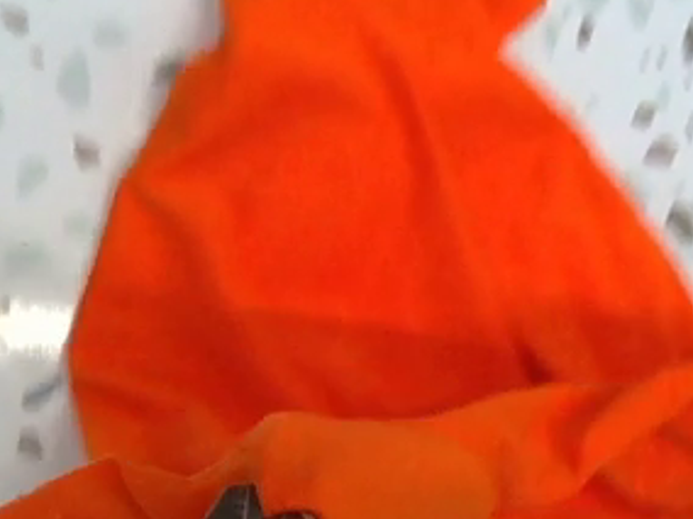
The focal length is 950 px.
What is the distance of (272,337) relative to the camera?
373 mm

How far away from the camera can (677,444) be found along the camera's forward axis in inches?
15.60

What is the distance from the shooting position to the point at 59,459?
0.344 m

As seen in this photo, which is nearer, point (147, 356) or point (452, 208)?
point (147, 356)

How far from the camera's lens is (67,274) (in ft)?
1.173

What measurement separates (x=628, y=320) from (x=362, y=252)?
13.9 centimetres

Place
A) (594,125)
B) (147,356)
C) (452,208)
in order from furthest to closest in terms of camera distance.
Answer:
(594,125) > (452,208) > (147,356)

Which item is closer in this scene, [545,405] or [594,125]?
[545,405]

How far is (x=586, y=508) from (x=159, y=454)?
0.611 ft

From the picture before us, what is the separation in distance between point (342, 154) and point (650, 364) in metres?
0.179

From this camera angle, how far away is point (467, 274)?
0.416m

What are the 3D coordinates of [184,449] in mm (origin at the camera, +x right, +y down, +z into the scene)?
(-61, 71, 348)

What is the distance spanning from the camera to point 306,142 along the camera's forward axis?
39.5 centimetres

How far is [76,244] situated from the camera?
0.361 metres

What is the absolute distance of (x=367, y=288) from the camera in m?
0.402

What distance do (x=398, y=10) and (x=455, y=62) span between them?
1.30 inches

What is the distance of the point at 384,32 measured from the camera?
41.6 centimetres

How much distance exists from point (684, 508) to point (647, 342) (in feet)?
0.269

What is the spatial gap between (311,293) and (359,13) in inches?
4.81

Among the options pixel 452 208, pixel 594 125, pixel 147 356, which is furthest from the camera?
pixel 594 125

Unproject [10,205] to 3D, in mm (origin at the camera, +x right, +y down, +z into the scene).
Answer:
(-125, -20, 353)

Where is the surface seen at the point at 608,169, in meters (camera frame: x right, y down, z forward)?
(0.129, -0.044, 0.479)
